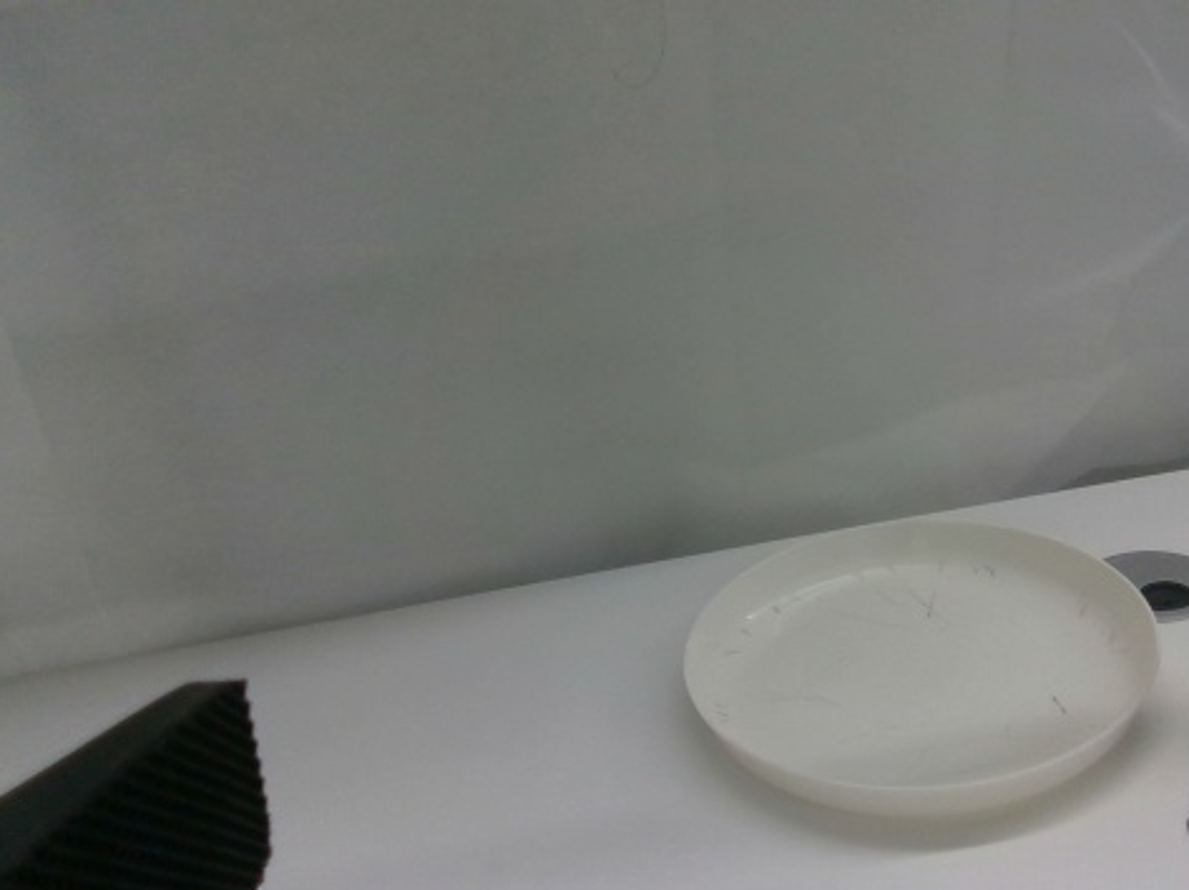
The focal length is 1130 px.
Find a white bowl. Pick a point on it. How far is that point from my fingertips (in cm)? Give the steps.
Where the fingertips would meet: pixel (744, 765), depth ≈ 11.9 cm
White bowl: pixel (923, 657), depth ≈ 45.8 cm
Ahead = object depth − fingertip depth = 45.8 − 11.9 = 33.9 cm
Right of the fingertips ≈ 9.3 cm
Down from the fingertips ≈ 4.8 cm
Total distance = √(ahead² + right² + down²) = √(33.9² + 9.3² + 4.8²) = 35.5 cm
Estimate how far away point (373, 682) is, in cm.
52.4
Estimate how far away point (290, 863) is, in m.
0.418
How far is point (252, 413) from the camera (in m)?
0.551
